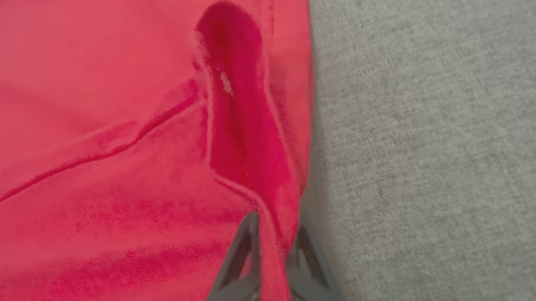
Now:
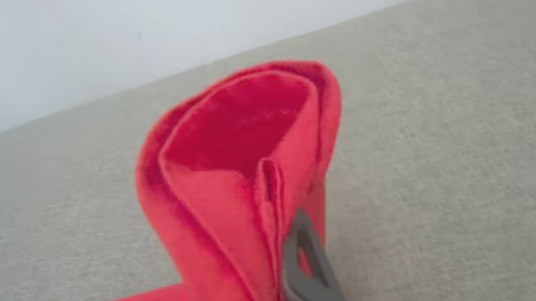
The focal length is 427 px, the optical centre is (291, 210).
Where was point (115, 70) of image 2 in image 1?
out of view
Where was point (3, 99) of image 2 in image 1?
out of view
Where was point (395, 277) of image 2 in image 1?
out of view
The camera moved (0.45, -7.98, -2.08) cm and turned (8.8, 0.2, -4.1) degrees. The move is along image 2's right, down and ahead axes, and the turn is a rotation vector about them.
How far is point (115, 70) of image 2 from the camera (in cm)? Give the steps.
Match in image 1: out of view, so can't triangulate
Estimated depth ≈ 53.6 cm
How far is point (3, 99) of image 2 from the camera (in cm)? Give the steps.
Match in image 1: out of view, so can't triangulate
Estimated depth ≈ 55.6 cm
